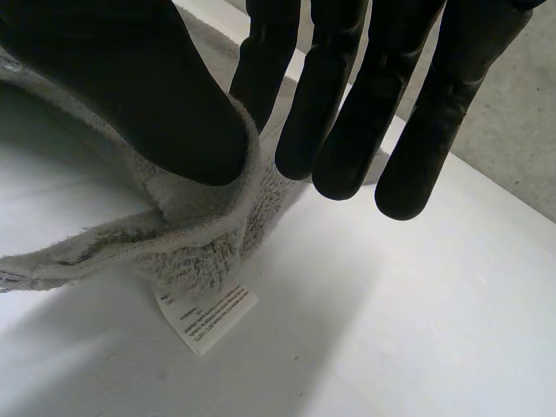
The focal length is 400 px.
**What's the z-distance of the spot at (x=544, y=256) from the camera, in inches?**
16.8 in from the camera.

**Compute the depth of the spot at (x=313, y=407) in camera coordinates. Give it in inches.**
6.1 in or so.

**How far does the spot at (x=473, y=270) lie from the point of view of this shot, in inches?**
I'd say 12.3 in.

**Is the spot at (x=554, y=411) more distant from the camera than 20 in? Answer yes or no.**
No

**How far apart, point to point, are the spot at (x=473, y=270) and the spot at (x=313, y=407), in inches?**
Estimated: 8.4 in.

**What's the camera depth reading for the spot at (x=215, y=26), in inches?**
22.3 in or so.

**Work out which of the spot at (x=422, y=327) and the spot at (x=431, y=259) is closer to the camera.**
That would be the spot at (x=422, y=327).

